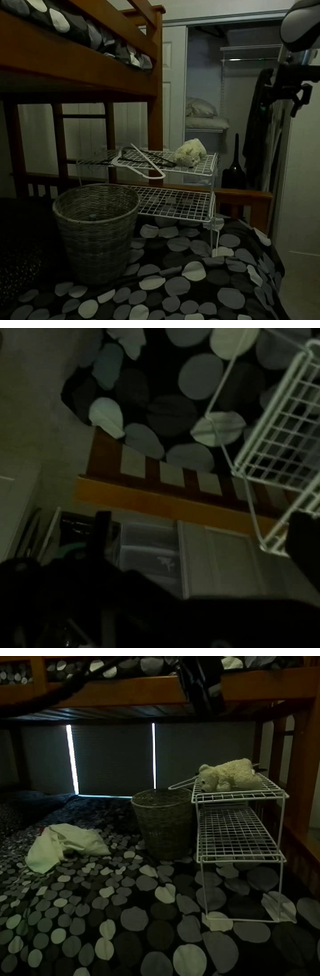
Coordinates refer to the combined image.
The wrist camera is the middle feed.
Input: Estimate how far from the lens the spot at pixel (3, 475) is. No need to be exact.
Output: 1.6 meters
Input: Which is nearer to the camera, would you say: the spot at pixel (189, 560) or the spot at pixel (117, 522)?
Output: the spot at pixel (189, 560)
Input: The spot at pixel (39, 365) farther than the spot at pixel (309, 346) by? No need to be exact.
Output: 0.9 meters
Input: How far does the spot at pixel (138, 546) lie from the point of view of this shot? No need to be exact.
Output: 1.9 meters
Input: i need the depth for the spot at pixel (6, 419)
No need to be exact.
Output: 1.6 meters
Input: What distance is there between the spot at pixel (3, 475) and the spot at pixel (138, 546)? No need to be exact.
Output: 0.9 meters
